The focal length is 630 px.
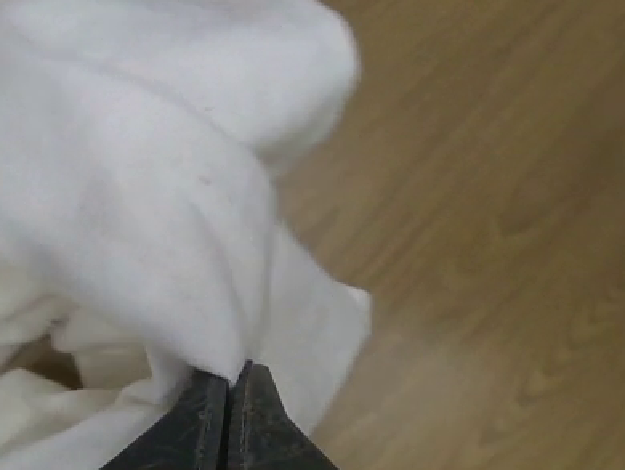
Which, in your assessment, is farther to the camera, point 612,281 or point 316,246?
point 612,281

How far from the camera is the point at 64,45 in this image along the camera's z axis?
158mm

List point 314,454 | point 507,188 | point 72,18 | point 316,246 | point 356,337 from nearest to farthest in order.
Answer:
point 314,454 < point 72,18 < point 356,337 < point 316,246 < point 507,188

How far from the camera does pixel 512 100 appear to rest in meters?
0.351

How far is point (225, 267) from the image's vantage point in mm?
141

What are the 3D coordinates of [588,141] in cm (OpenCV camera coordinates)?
(15.0, -5.0, 36.2)

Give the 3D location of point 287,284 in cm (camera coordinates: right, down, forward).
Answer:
(-0.9, 1.8, 22.0)

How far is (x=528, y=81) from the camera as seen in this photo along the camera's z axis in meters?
0.356

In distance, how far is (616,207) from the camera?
360 millimetres

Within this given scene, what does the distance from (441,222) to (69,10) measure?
21.1 centimetres

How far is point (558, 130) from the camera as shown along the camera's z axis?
357mm

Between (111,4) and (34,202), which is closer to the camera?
(34,202)

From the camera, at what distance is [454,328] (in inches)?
12.48

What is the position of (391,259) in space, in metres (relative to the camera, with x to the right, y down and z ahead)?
(0.038, 0.012, 0.314)

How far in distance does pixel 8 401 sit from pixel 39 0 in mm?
151

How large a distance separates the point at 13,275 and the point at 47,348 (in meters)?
0.066

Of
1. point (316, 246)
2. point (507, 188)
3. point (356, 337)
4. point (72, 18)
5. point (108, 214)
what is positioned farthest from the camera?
point (507, 188)

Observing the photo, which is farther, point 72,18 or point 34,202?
point 72,18

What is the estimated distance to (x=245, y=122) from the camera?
169 millimetres

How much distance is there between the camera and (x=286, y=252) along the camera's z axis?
0.718ft

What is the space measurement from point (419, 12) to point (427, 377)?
0.617 feet

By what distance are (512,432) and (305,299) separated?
6.10 inches

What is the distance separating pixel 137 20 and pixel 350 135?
0.163 metres
